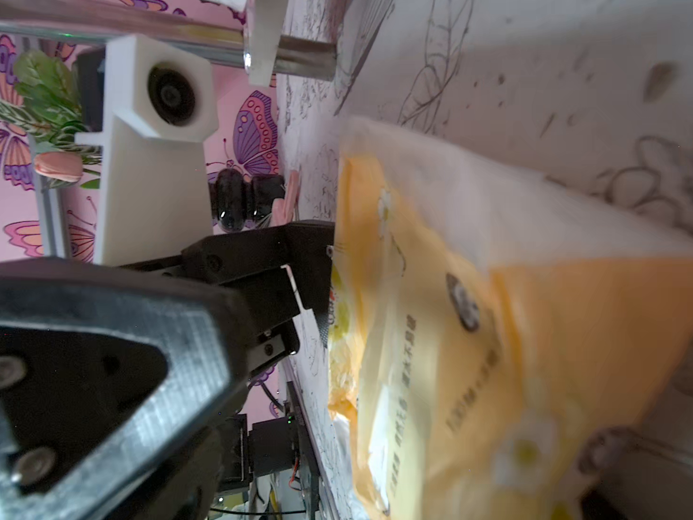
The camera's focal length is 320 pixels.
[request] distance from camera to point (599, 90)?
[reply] 6.8 centimetres.
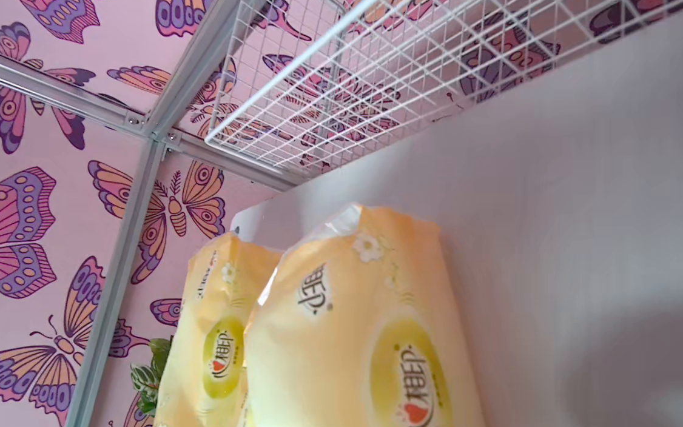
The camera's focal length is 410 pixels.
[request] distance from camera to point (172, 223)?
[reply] 78.3 centimetres.
